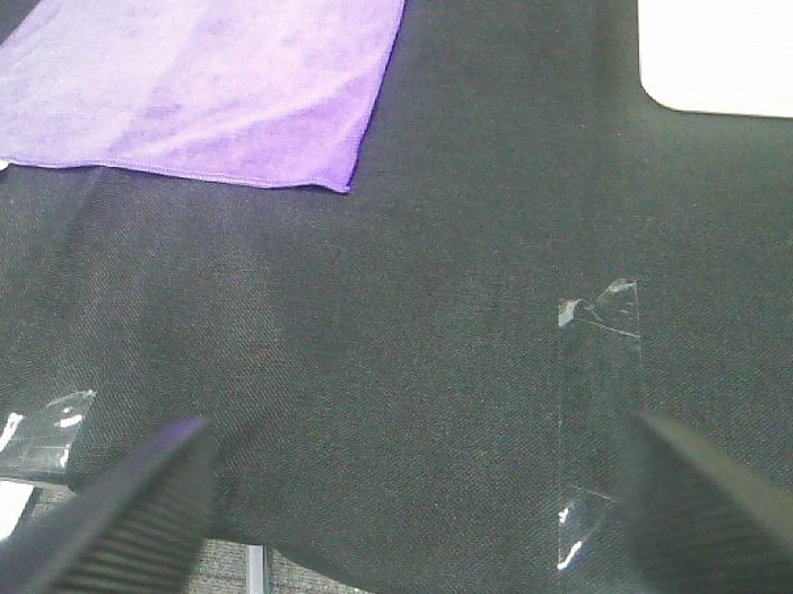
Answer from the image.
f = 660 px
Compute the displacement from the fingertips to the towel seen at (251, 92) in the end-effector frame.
Left: 11.3 centimeters, then up: 3.6 centimeters, then forward: 41.7 centimeters
